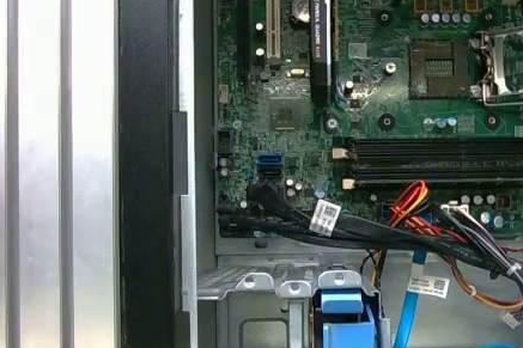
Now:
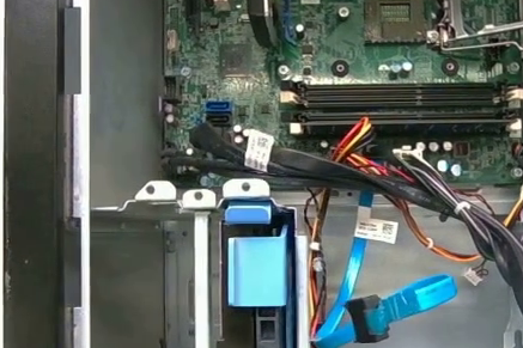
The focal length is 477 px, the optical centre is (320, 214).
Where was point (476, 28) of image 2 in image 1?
[517, 83]
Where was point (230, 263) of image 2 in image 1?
[325, 346]
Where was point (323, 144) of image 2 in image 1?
[372, 197]
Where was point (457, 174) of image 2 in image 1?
[500, 225]
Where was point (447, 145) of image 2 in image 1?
[490, 198]
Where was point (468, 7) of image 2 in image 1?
[509, 63]
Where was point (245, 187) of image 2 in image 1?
[339, 278]
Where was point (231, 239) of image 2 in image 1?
[326, 325]
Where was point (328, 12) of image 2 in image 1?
[375, 67]
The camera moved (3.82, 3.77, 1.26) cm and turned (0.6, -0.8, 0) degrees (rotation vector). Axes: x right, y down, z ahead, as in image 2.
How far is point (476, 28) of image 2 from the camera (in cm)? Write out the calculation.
In image 1: (517, 83)
Lens distortion: small
Corrected for the turn = (517, 83) rotated by (-0.6, 0.8, 0) degrees = (524, 88)
Parallax in y = 88 - 28 = 60 px
Pixels from centre = 88 - 214 = -126 px
Depth = (focal length × move down - pixels from centre × move ahead) / parallax = (477 × 3.77 - (-126) × 1.26) / 60 = (1798.29 - (-158.76)) / 60 = 1957.05 / 60 = 32.6 cm
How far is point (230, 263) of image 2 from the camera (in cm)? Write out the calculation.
In image 1: (325, 346)
Lens distortion: small
Corrected for the turn = (325, 346) rotated by (-0.6, 0.8, 0) degrees = (332, 351)
Parallax in x = 332 - 230 = 102 px
Pixels from centre = 332 - 320 = 12 px
Depth = (focal length × move right - pixels from centre × move ahead) / parallax = (477 × 3.82 - 12 × 1.26) / 102 = (1822.14 - 15.12) / 102 = 1807.02 / 102 = 17.7 cm
